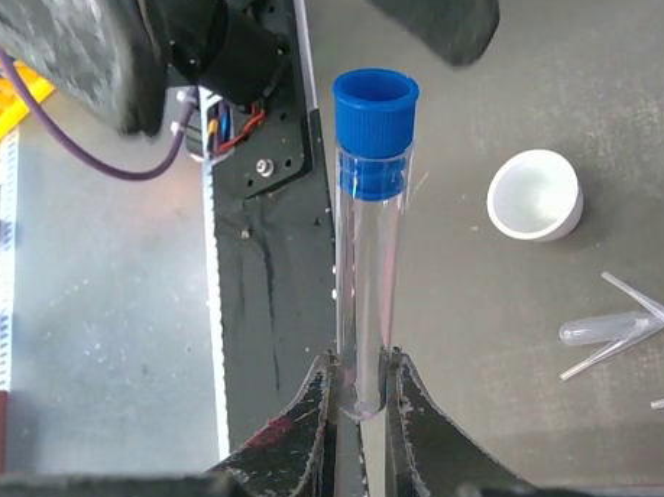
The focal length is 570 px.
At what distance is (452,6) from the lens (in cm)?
12.1

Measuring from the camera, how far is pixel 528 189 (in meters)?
0.292

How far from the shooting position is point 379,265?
10.5 centimetres

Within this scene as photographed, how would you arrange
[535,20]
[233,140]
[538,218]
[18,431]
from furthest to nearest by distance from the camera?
[18,431] > [233,140] > [535,20] > [538,218]

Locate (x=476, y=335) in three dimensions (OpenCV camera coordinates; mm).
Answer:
(83, 50, 316)

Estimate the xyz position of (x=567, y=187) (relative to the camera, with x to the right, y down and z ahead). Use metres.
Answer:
(0.116, -0.030, 0.272)

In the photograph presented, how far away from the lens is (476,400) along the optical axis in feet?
1.009

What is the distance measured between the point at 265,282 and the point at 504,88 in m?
0.214

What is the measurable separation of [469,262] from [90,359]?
1.304 feet

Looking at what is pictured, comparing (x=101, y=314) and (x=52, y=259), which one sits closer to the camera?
(x=101, y=314)

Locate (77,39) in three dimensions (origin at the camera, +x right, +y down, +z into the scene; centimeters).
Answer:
(-3.1, -2.5, 7.3)

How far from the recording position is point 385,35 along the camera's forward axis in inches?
16.05

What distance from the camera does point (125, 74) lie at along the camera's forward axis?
0.070m

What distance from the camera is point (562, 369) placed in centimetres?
28.1

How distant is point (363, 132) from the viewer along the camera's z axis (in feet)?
0.288

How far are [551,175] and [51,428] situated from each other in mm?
536

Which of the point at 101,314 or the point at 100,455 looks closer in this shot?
the point at 100,455

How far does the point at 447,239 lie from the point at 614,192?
3.86 inches

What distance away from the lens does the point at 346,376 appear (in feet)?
0.397

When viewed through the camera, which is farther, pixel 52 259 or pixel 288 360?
pixel 52 259

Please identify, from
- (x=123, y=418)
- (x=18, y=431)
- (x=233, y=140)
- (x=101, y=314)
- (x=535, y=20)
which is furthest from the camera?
(x=18, y=431)

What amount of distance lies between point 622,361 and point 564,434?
47mm

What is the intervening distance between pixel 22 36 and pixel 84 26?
16 mm
